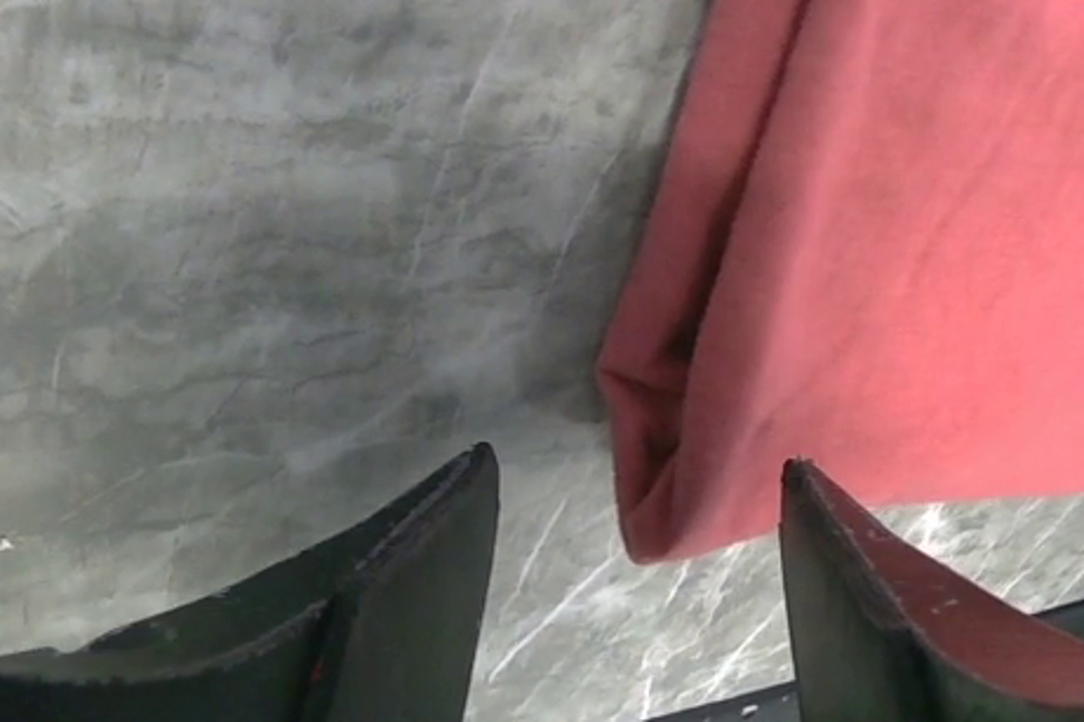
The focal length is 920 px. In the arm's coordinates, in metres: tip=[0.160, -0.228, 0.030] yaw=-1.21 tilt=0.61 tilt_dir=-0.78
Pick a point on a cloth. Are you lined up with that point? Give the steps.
Cloth: pixel (1049, 142)
Where the gripper would land if it went straight down: (598, 429)
Gap right in the picture ≈ 0.086 m
Gap up in the picture ≈ 0.038 m
Picture right, in the arm's axes = (cos(yaw), sin(yaw)) = (cos(-1.21), sin(-1.21)) = (0.353, -0.936)
Picture up, in the arm's axes = (-sin(yaw), cos(yaw)) = (0.936, 0.353)
Move = gap right × picture right + gap up × picture up = 0.086 × (0.353, -0.936) + 0.038 × (0.936, 0.353) = (0.066, -0.067) m
Target = tip + move = (0.160, -0.228) + (0.066, -0.067) = (0.226, -0.295) m
Length of the move = √(0.066² + (-0.067)²) = 0.094 m
Lined up (within 0.02 m)? 0.094 ≥ 0.02, so no
